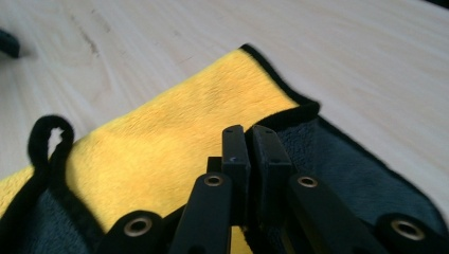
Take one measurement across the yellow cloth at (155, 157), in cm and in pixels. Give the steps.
Real span ≈ 15.3 cm
Endpoints: (81, 200), (278, 88)
Apparent span = √((278 − 81)² + (200 − 88)²) = 227 px
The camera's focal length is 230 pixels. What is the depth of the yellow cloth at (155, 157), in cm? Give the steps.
Depth = focal length × real span ÷ apparent span = 230 × 15.3 ÷ 227 = 15.5 cm
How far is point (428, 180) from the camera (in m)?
0.147
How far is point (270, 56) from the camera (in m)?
0.221
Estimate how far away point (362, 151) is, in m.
0.151
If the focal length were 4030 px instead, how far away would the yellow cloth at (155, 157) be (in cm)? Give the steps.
Depth = focal length × real span ÷ apparent span = 4030 × 15.3 ÷ 227 = 271.6 cm
